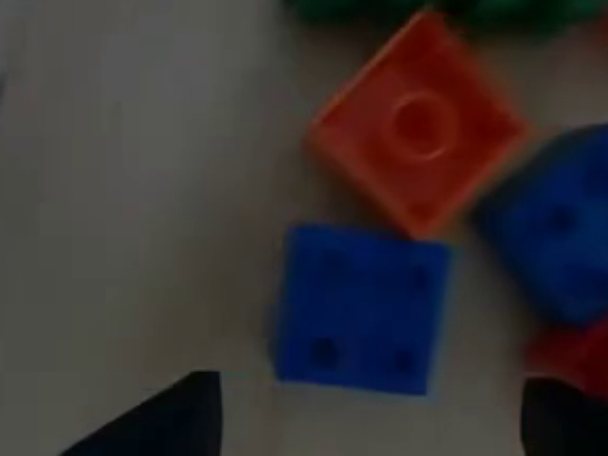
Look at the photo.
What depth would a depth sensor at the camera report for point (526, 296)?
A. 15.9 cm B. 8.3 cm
A
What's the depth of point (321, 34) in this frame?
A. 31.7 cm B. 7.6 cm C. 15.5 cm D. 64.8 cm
C
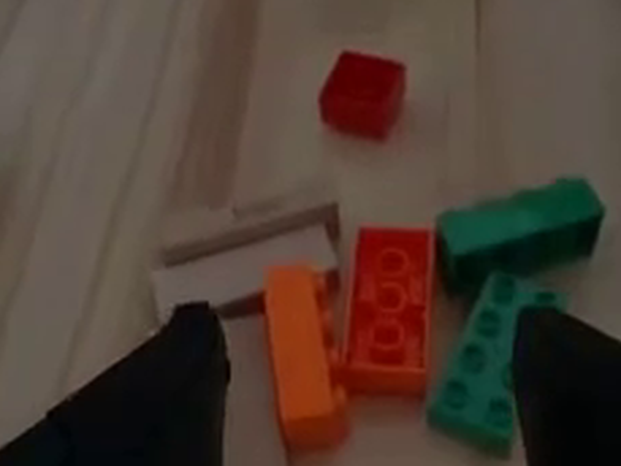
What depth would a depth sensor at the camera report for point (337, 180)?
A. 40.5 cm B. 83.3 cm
A
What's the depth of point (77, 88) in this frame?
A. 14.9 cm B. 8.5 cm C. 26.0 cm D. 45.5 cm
D
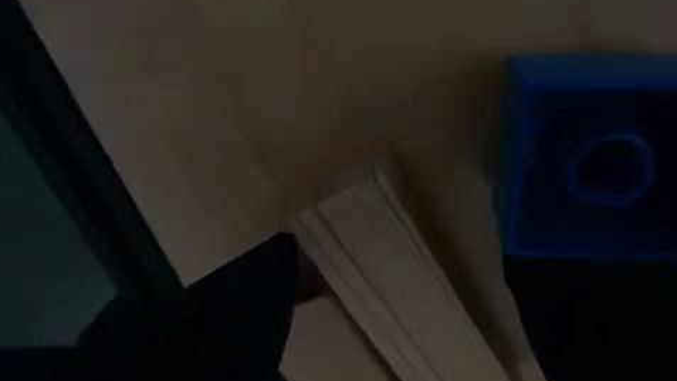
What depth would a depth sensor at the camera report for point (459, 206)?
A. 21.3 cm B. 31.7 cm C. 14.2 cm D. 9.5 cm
D
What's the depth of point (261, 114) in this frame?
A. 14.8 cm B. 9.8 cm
B
